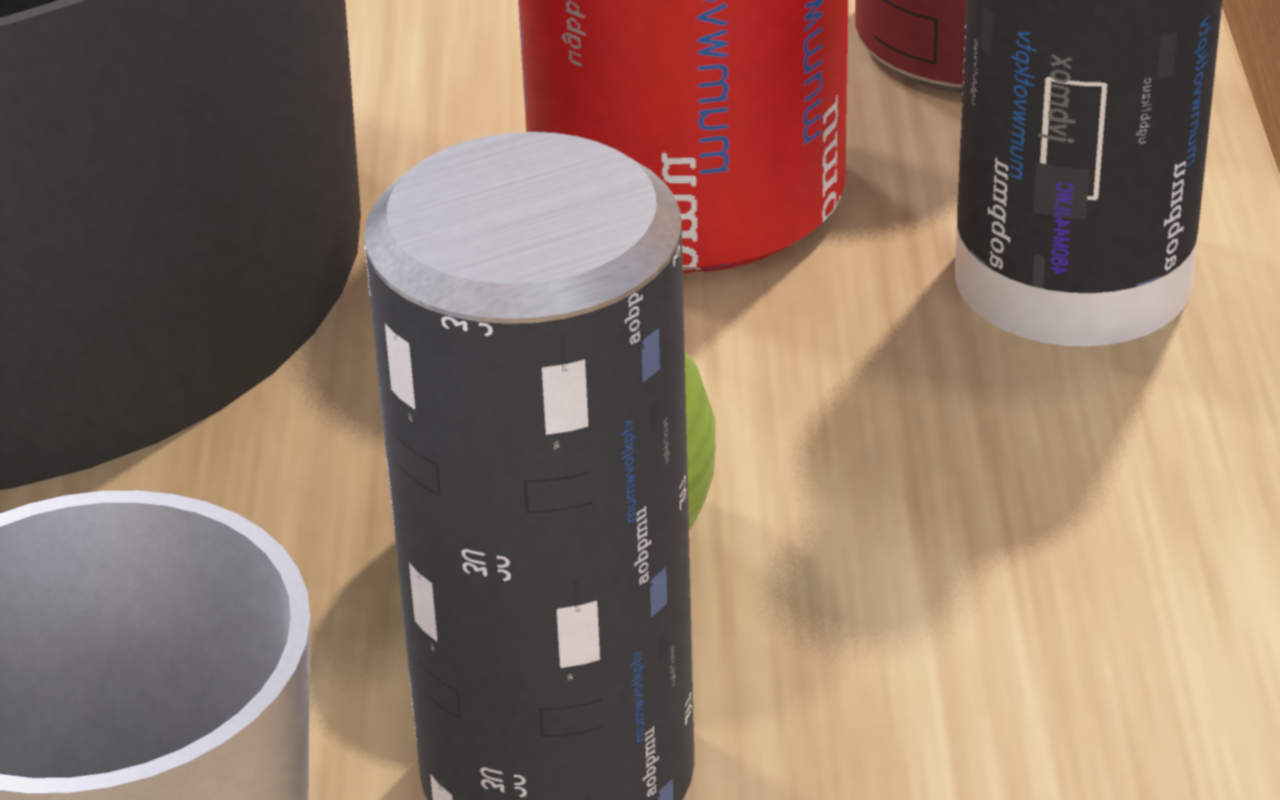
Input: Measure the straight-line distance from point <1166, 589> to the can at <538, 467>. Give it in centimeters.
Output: roughly 17.6 centimeters
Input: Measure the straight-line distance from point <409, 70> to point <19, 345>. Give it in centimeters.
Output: roughly 18.7 centimeters
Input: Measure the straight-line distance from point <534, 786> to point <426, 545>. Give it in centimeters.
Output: roughly 5.4 centimeters
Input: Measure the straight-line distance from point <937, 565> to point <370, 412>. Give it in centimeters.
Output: roughly 13.6 centimeters
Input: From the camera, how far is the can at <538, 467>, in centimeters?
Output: roughly 49.3 centimeters
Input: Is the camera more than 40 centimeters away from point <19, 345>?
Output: yes
